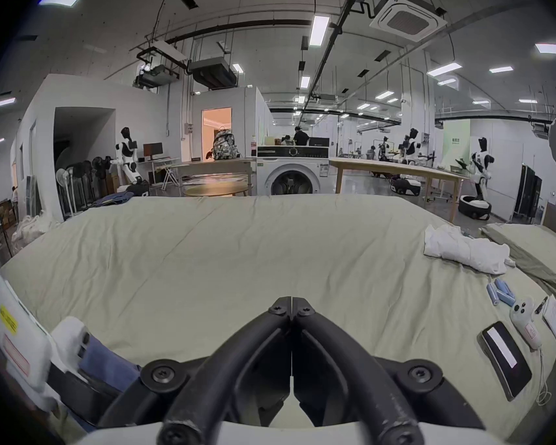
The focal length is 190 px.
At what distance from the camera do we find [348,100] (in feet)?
20.990

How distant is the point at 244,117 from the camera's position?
18.362 ft

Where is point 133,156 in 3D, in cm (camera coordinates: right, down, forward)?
(-304.1, -132.4, 296.9)

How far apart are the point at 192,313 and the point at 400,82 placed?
8830 millimetres

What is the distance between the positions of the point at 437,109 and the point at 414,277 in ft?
26.601

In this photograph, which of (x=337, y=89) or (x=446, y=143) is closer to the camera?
(x=446, y=143)

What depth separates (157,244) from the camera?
18.92 inches

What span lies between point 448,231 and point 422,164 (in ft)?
13.920

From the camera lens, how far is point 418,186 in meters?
3.327

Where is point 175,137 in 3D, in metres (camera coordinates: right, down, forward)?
(-3.403, -2.733, 5.114)

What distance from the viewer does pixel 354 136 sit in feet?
21.592

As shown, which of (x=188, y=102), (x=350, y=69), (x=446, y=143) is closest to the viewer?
(x=446, y=143)

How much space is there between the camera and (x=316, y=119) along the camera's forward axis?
22.313ft

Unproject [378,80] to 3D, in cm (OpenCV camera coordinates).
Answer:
(411.4, -599.3, 550.6)

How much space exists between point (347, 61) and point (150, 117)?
7.846 metres

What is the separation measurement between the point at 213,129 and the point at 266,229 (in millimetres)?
7373

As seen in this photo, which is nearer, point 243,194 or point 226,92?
point 243,194

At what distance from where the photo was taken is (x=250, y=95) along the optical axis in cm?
532.1

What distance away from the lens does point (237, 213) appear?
714 mm

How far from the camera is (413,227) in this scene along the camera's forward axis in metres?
0.553

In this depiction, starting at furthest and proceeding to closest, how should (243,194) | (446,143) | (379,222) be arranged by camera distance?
(446,143)
(243,194)
(379,222)

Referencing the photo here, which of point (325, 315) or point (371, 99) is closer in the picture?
point (325, 315)

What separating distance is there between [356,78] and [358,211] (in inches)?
337.54
